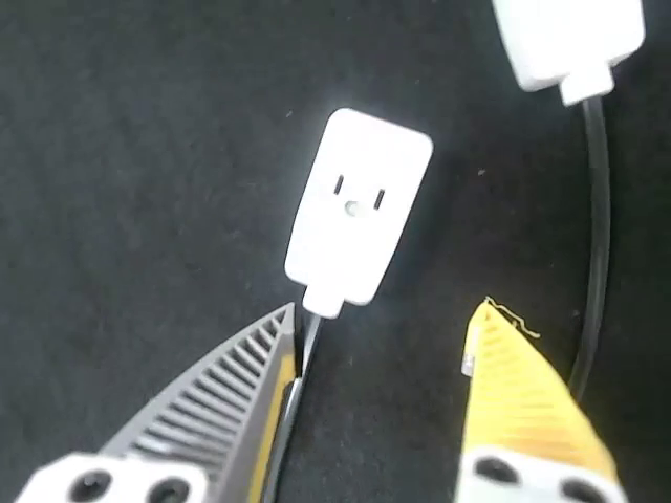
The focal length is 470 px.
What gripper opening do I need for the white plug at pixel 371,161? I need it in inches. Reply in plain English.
The white plug at pixel 371,161 is roughly 1.1 inches across.

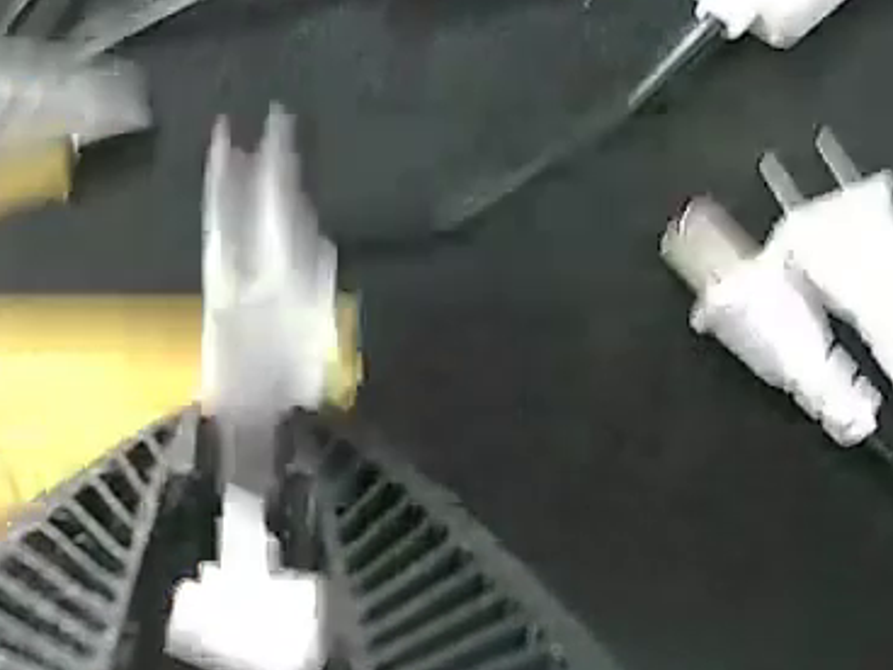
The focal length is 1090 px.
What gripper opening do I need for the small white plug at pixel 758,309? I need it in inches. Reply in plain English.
The small white plug at pixel 758,309 is roughly 0.7 inches across.

